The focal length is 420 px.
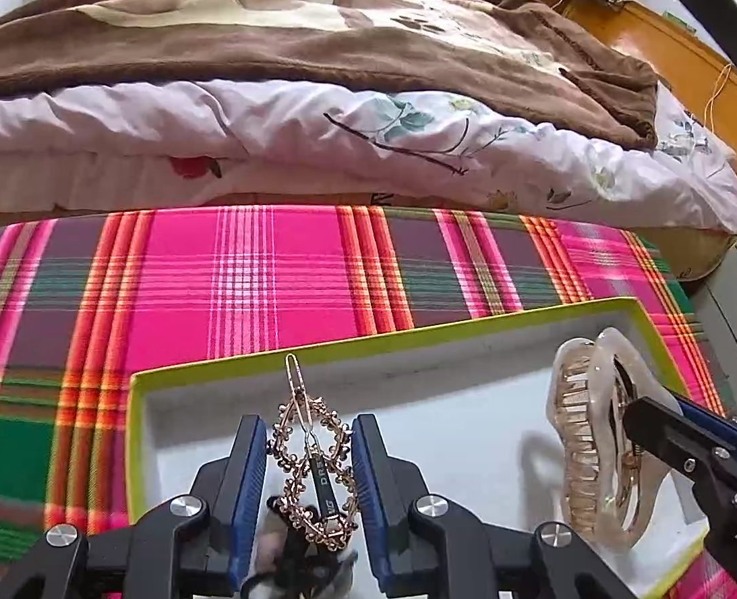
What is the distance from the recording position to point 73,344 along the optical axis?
0.160 m

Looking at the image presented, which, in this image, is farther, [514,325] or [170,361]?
[514,325]

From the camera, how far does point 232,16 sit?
627 mm

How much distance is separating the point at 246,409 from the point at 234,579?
0.104 meters

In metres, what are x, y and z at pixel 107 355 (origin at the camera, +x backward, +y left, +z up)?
(-0.163, 0.120, -0.025)

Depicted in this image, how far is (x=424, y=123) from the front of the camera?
0.495 metres

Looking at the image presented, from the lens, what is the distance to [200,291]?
19.7 centimetres

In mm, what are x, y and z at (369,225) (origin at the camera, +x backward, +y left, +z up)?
(-254, -1, 45)

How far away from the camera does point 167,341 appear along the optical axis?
0.176m

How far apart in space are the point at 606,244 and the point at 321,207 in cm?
24.7

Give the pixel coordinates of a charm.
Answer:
[292,583]

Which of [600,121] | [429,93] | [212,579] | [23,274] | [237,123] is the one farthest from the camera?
[600,121]

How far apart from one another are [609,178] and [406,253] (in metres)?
0.566

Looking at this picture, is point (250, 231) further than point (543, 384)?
Yes

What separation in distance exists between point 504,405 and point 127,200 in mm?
496

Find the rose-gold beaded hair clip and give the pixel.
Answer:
(313, 481)

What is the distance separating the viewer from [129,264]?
0.197m

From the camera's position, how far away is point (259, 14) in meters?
0.659

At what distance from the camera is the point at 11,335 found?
152 mm
